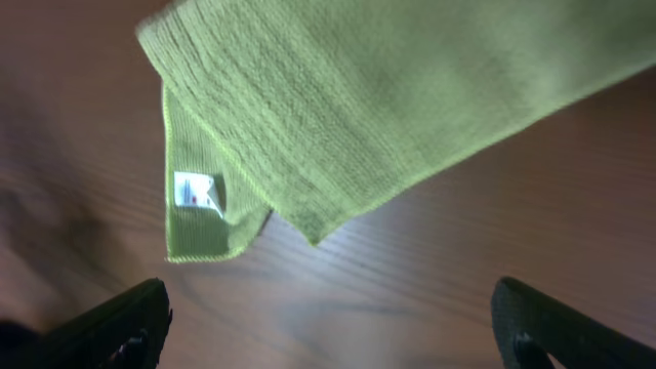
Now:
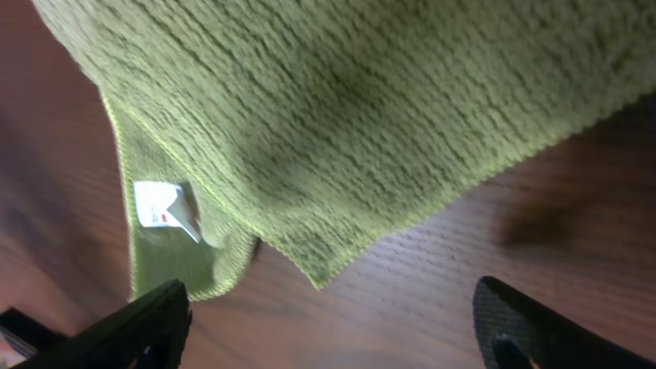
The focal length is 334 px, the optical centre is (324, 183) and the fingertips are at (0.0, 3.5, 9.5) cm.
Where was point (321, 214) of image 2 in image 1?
[318, 200]
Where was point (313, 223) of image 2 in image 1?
[312, 206]
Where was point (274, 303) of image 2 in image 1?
[265, 269]
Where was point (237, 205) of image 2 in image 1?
[268, 191]
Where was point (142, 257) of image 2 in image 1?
[175, 228]
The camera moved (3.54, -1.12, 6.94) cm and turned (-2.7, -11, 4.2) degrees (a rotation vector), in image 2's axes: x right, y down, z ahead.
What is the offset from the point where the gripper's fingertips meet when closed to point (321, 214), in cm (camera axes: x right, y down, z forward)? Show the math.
Match in image 1: (318, 200)
Lens distortion: small
Without the rotation = (318, 200) rotated by (2.7, 11, -4.2) degrees = (383, 182)
Parallax in x = 383 - 321 = 62 px
Pixels from centre = 383 - 324 = 59 px
Depth = (focal length · move right - pixels from centre · move ahead) / parallax = (334 · 3.54 - 59 · 6.94) / 62 = (1182.36 - 409.46) / 62 = 772.9 / 62 = 12.5 cm
Right of the camera = (x - centre x) · depth / focal length = (321 - 324) · 12.5 / 334 = -0.1 cm
Down from the camera = (y - centre y) · depth / focal length = (214 - 183) · 12.5 / 334 = 1.2 cm
Offset = (right, down, depth) - fingertips = (-0.1, 1.2, 12.5) - (0.0, 3.5, 9.5) = (-0.1, -2.3, 3.0) cm
If I closed now, would that point be between the fingertips? no
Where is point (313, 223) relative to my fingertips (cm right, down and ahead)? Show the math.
Match in image 1: (312, 206)
Lens distortion: small
Without the rotation = (312, 206) rotated by (2.7, 11, -4.2) degrees = (378, 189)
Parallax in x = 378 - 313 = 65 px
Pixels from centre = 378 - 324 = 54 px
Depth = (focal length · move right - pixels from centre · move ahead) / parallax = (334 · 3.54 - 54 · 6.94) / 65 = (1182.36 - 374.76) / 65 = 807.6 / 65 = 12.4 cm
Right of the camera = (x - centre x) · depth / focal length = (313 - 324) · 12.4 / 334 = -0.4 cm
Down from the camera = (y - centre y) · depth / focal length = (223 - 183) · 12.4 / 334 = 1.5 cm
Offset = (right, down, depth) - fingertips = (-0.4, 1.5, 12.4) - (0.0, 3.5, 9.5) = (-0.4, -2.0, 2.9) cm
If I closed now, would that point be between the fingertips? no
